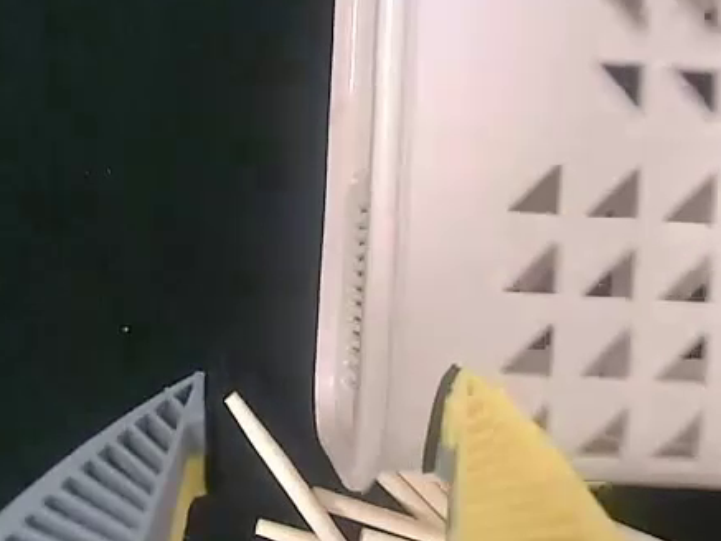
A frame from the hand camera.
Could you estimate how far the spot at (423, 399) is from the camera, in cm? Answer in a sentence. The camera sees the spot at (423, 399) at a depth of 14.9 cm.
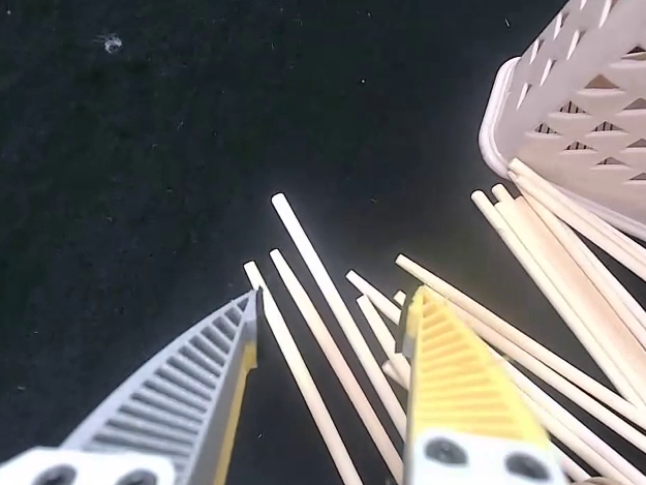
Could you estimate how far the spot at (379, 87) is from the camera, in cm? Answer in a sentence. The camera sees the spot at (379, 87) at a depth of 22.2 cm.
